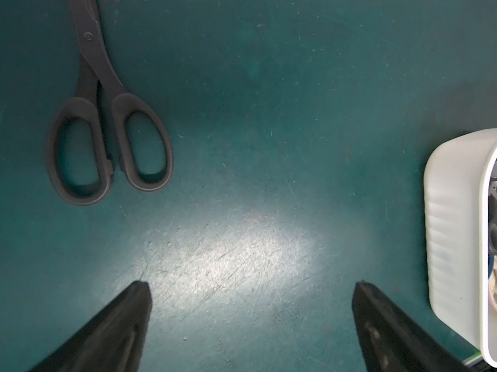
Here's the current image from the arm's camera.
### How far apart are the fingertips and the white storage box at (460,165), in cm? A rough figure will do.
25 centimeters, roughly.

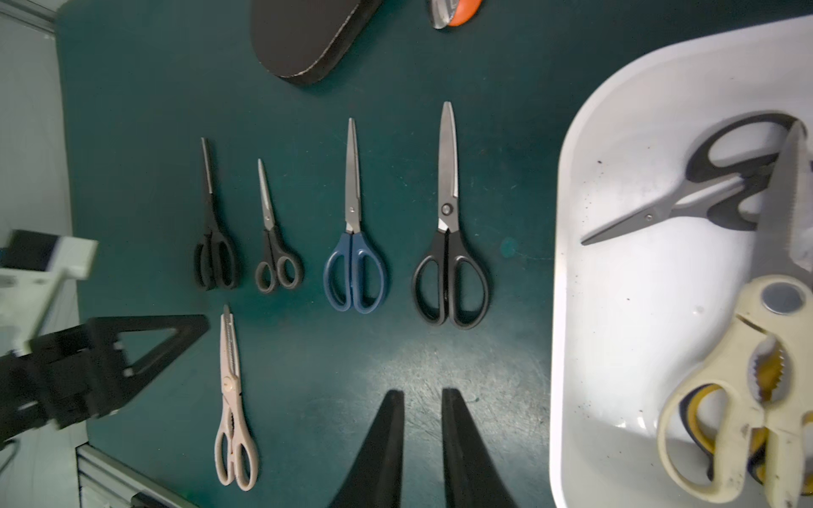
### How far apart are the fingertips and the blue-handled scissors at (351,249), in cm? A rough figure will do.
19 centimeters, roughly.

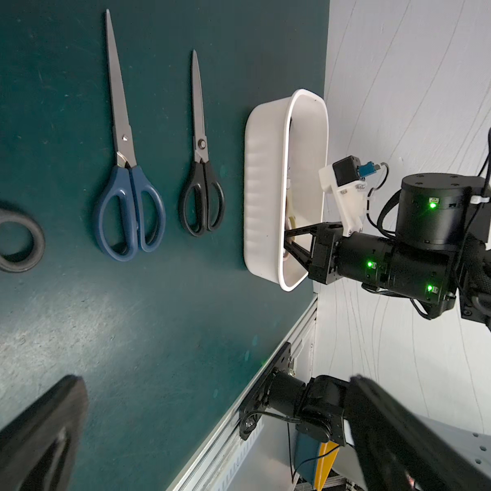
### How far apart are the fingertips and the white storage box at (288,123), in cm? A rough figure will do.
28 centimeters, roughly.

